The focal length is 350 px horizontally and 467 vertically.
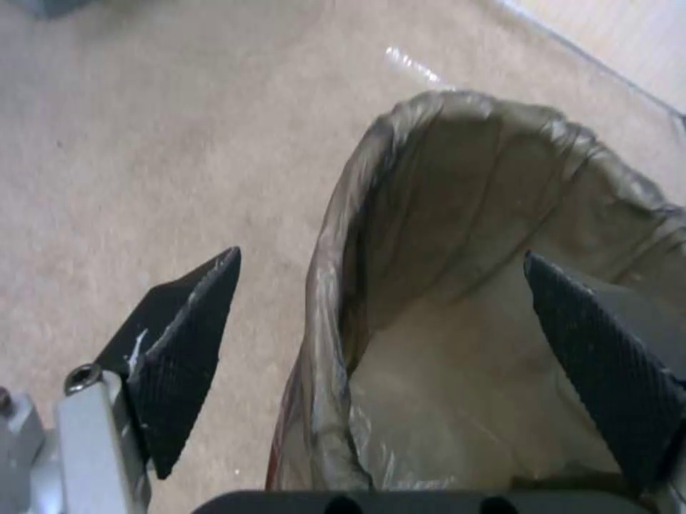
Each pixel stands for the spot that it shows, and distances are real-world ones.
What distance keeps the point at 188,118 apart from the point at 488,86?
0.54 meters

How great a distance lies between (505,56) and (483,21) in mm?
93

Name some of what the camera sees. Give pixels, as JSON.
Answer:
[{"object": "trash can", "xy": [329, 285]}]

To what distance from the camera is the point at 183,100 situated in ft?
1.40

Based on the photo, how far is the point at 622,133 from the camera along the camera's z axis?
0.76 m

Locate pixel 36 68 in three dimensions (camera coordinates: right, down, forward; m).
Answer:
(-0.338, -0.159, 0.382)

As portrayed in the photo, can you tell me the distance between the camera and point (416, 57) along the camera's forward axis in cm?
63.8

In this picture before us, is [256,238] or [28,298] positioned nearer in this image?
[28,298]

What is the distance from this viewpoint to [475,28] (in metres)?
0.77

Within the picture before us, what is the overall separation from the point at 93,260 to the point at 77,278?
0.057ft

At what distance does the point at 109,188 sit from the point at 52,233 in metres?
0.06

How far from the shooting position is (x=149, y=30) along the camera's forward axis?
460 mm

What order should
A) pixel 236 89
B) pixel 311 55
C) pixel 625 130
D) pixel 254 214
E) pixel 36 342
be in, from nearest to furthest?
pixel 36 342 < pixel 254 214 < pixel 236 89 < pixel 311 55 < pixel 625 130

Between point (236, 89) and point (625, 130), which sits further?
point (625, 130)

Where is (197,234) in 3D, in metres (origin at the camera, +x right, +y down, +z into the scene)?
(-0.149, -0.020, 0.357)

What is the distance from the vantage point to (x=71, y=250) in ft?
1.02

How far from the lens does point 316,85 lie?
0.52 metres

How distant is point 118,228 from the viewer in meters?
0.33
